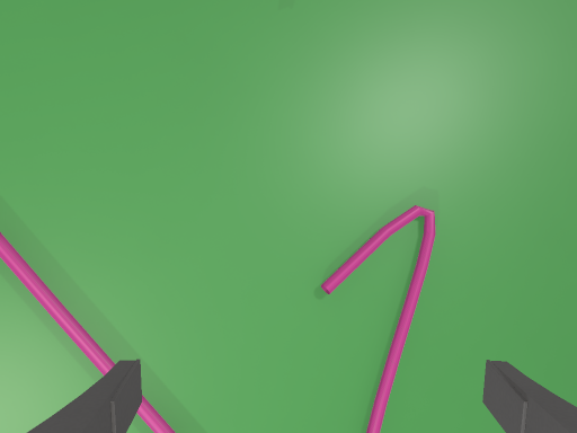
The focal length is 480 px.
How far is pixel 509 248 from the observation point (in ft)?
0.841

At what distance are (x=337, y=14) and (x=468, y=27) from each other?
0.080m

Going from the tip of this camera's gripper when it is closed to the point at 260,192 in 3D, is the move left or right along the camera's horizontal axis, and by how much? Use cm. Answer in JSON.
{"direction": "left", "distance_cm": 2.0}

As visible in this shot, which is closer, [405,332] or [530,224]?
[405,332]

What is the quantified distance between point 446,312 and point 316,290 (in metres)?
0.070

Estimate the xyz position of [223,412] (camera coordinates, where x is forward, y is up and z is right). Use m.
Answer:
(0.202, -0.082, -0.027)

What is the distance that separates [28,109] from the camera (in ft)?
0.657

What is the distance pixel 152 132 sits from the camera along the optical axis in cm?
21.3

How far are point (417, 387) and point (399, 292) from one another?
0.045 metres

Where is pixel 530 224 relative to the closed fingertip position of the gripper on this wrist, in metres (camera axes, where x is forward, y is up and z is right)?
(0.130, 0.041, 0.125)

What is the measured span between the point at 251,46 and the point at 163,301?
5.02 inches

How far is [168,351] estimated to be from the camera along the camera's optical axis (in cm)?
20.0

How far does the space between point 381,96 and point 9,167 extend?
17.6cm

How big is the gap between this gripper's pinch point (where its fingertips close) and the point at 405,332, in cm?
10.4

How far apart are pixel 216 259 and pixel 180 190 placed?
0.035 meters

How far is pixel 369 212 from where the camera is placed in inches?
9.31

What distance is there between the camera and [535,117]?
27.6cm

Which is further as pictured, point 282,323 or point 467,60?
point 467,60

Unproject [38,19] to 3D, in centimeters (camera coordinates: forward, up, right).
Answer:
(20.7, 8.5, -10.8)

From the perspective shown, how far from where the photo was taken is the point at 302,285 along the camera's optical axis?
0.724ft

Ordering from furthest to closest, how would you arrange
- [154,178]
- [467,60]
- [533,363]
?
[467,60]
[533,363]
[154,178]

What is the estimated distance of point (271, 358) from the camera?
8.31 inches

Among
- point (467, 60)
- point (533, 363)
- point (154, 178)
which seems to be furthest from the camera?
point (467, 60)

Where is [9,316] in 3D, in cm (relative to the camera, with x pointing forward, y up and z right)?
(18.6, -3.9, -10.8)

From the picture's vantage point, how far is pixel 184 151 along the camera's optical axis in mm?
216

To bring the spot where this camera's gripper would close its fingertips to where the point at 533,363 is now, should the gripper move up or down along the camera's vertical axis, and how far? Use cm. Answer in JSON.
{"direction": "down", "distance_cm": 3.1}

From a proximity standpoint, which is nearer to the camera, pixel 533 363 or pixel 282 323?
pixel 282 323
